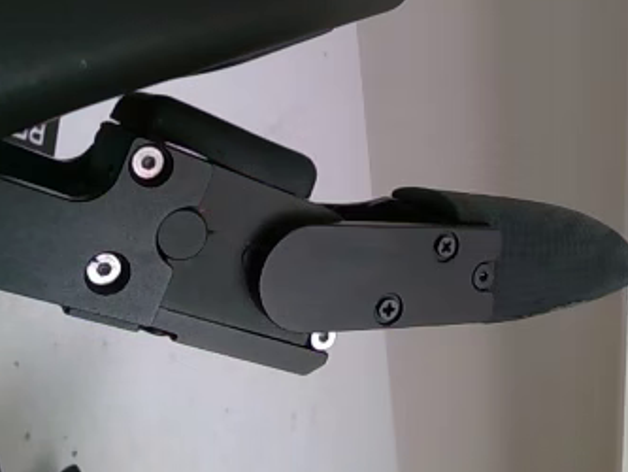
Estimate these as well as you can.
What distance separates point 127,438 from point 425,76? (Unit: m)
0.33 m
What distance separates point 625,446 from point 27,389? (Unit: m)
0.47 m
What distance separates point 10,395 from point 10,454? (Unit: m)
0.02 m
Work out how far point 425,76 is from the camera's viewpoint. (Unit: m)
0.54 m
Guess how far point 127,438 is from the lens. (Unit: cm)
33 cm
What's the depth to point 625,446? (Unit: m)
0.57 m
